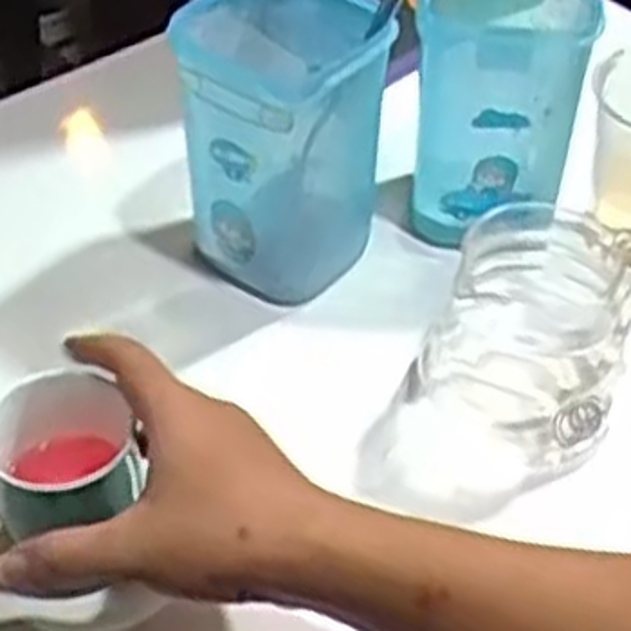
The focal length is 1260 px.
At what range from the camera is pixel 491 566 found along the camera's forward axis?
43.9 centimetres

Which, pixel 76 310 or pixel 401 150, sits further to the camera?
pixel 401 150

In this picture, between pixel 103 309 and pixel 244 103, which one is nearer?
pixel 244 103

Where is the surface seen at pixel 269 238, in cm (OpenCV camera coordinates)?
(-2.5, -4.1, 68.2)

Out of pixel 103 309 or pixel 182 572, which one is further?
pixel 103 309

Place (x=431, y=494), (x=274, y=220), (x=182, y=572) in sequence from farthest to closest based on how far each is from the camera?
(x=274, y=220)
(x=431, y=494)
(x=182, y=572)

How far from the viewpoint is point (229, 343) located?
0.69 m

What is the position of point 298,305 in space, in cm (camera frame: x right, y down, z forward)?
(-0.9, -0.6, 70.3)

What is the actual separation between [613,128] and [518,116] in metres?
0.06

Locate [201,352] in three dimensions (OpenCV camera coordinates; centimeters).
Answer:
(-6.3, 2.0, 69.5)

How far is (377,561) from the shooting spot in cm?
44.9

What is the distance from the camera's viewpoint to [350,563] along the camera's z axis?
1.480 feet

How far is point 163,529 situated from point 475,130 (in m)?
0.31

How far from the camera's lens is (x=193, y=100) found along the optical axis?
0.64 meters

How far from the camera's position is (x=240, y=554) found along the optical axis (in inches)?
18.14

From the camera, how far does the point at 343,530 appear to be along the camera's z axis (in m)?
0.46

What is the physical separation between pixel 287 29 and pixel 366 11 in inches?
1.93

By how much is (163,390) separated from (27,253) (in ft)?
0.84

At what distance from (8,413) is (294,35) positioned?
0.869 ft

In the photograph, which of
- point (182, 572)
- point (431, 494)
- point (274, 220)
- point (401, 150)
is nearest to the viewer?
point (182, 572)

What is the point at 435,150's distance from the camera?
28.06 inches

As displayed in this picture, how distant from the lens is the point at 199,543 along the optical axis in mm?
465

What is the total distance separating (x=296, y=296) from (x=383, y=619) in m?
0.29
